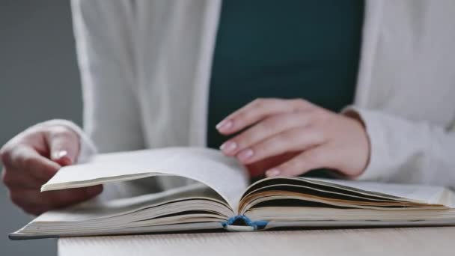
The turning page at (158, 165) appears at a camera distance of 20.7in.
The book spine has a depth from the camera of 20.0in.
